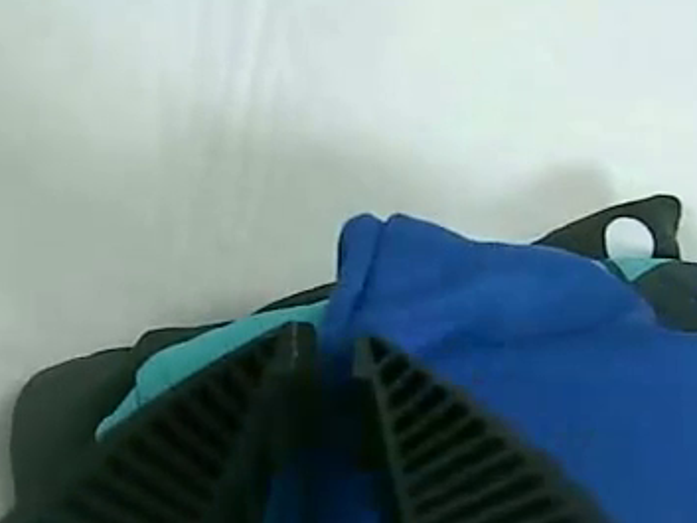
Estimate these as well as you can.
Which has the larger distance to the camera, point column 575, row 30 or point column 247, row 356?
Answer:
point column 575, row 30
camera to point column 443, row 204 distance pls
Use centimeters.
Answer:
20
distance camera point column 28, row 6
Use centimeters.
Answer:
19
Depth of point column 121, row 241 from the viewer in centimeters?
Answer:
19
